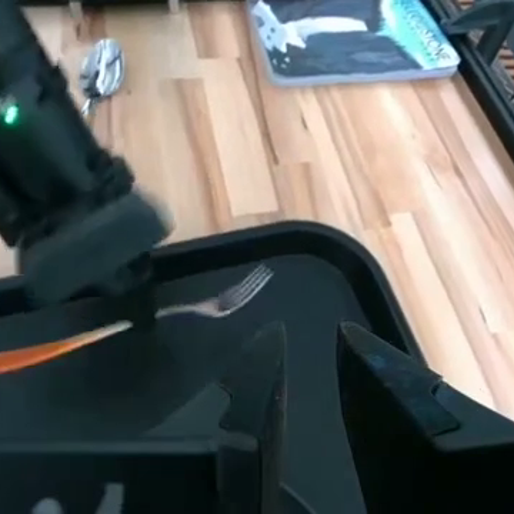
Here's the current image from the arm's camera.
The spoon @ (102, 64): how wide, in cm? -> 4.1 centimeters.
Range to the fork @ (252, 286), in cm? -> 36.6 centimeters.
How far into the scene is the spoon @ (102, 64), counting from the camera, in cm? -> 45.1 centimeters.
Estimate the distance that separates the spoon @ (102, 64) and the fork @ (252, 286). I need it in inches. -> 10.7 inches.
